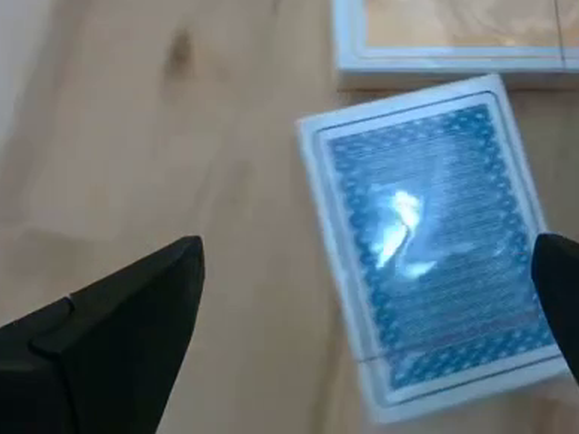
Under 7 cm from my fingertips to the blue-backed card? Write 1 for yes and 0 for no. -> 1
